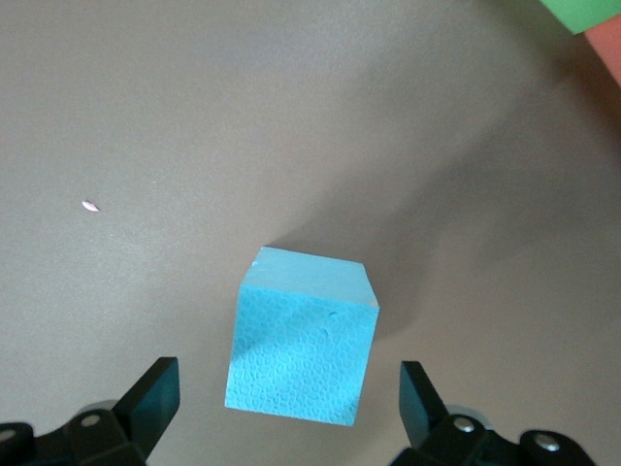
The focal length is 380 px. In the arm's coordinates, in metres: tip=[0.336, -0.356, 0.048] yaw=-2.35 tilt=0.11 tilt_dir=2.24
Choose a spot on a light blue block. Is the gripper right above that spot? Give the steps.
Light blue block: pixel (307, 308)
Going straight down, the gripper lands at: (289, 379)
Error right in the image: about 0.008 m
Error up in the image: about 0.035 m
Image right, in the arm's axes = (cos(yaw), sin(yaw)) = (cos(-2.35), sin(-2.35)) = (-0.703, -0.711)
Image up, in the arm's axes = (-sin(yaw), cos(yaw)) = (0.711, -0.703)
Move = error right * image right + error up * image up = 0.008 * (-0.703, -0.711) + 0.035 * (0.711, -0.703) = (0.019, -0.030) m
Goal = tip + move = (0.336, -0.356) + (0.019, -0.030) = (0.355, -0.386) m
Length of the move = sqrt(0.019^2 + (-0.030)^2) = 0.036 m
Lined up (within 0.02 m)? 0.036 >= 0.02, so no
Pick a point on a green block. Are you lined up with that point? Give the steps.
Green block: pixel (580, 16)
Going straight down, the gripper lands at: (289, 379)
Error right in the image: about 0.136 m
Error up in the image: about 0.158 m
Image right, in the arm's axes = (cos(yaw), sin(yaw)) = (cos(-2.35), sin(-2.35)) = (-0.703, -0.711)
Image up, in the arm's axes = (-sin(yaw), cos(yaw)) = (0.711, -0.703)
Move = error right * image right + error up * image up = 0.136 * (-0.703, -0.711) + 0.158 * (0.711, -0.703) = (0.017, -0.208) m
Goal = tip + move = (0.336, -0.356) + (0.017, -0.208) = (0.353, -0.564) m
Length of the move = sqrt(0.017^2 + (-0.208)^2) = 0.209 m
Lined up (within 0.02 m)? 0.209 >= 0.02, so no
